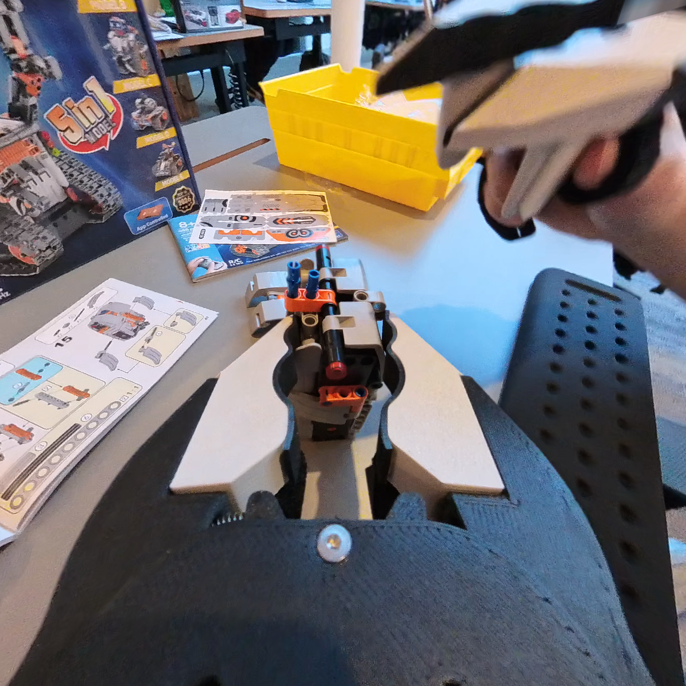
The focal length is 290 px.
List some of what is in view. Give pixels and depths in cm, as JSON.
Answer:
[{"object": "yellow bin", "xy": [356, 148], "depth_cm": 39.6}, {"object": "open instruction booklet", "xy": [74, 371], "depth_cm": 22.0}, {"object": "sticker sheet", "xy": [259, 215], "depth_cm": 37.5}, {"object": "blue toy box", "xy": [81, 122], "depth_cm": 24.6}, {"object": "grey table", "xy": [445, 282], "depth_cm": 31.8}]

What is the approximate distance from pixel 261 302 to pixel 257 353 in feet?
0.522

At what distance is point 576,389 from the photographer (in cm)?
21.8

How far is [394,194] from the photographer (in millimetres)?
414

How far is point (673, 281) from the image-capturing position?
195mm

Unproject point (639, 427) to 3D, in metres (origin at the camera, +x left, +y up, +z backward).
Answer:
(-0.207, -0.059, -0.201)

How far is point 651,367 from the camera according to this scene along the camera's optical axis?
116.0 centimetres

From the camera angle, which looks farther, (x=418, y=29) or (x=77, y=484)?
(x=418, y=29)

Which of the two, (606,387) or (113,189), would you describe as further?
(113,189)

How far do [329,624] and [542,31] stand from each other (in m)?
0.189

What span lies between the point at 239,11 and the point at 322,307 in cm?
235.1

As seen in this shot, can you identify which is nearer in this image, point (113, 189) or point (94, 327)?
point (94, 327)

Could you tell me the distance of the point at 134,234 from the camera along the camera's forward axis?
32.8cm

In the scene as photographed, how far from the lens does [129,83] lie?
0.260 metres

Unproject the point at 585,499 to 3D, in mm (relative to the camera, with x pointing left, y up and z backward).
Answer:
(-143, -92, -170)

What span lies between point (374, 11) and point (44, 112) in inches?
189.80

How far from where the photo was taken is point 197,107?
2.492 metres

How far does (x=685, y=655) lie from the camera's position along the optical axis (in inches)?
5.91
